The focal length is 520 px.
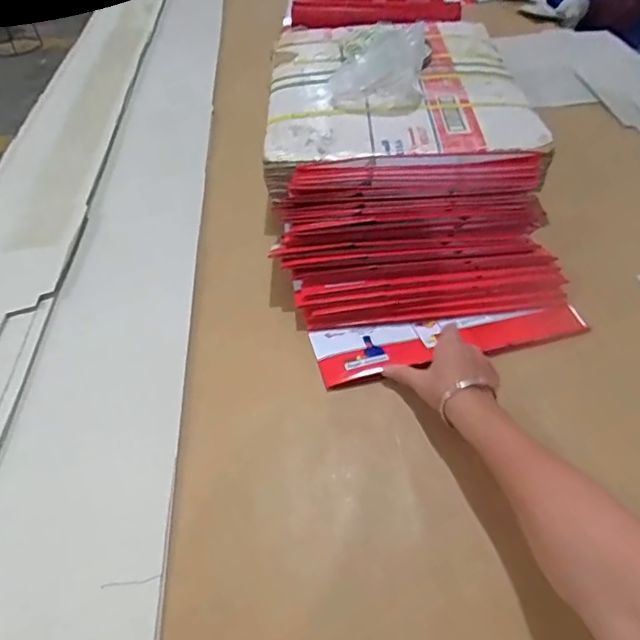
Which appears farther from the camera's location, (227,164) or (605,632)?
(227,164)

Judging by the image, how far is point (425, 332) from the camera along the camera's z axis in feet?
2.192

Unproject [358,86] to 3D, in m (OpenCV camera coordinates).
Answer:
(0.063, -0.381, 0.849)

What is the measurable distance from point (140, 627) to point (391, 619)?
217 mm

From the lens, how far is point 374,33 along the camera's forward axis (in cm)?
92.8

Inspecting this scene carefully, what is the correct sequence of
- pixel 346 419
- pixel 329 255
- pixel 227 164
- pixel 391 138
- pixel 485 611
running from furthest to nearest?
pixel 227 164 > pixel 391 138 > pixel 329 255 > pixel 346 419 > pixel 485 611

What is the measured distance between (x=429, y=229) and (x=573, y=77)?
2.571 feet

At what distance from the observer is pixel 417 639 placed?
1.503ft

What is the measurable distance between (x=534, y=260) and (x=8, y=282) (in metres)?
0.717

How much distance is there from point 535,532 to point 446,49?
91.7 cm

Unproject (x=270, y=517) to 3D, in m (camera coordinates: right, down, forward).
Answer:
(-0.049, 0.196, 0.516)

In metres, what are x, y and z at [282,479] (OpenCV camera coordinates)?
(-0.039, 0.166, 0.543)

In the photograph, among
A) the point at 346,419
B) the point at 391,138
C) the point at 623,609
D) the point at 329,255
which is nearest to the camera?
the point at 623,609

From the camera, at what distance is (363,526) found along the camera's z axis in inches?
20.44

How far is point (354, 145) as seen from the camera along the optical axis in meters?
0.803

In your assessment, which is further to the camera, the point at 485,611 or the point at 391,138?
the point at 391,138

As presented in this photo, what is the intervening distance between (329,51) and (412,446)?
791 millimetres

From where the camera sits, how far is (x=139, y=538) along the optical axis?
0.488 m

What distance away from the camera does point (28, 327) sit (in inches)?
26.15

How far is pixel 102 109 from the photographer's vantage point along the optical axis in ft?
3.498

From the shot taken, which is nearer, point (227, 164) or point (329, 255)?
point (329, 255)

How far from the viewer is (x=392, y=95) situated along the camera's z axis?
865 millimetres

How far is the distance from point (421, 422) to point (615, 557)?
0.808ft
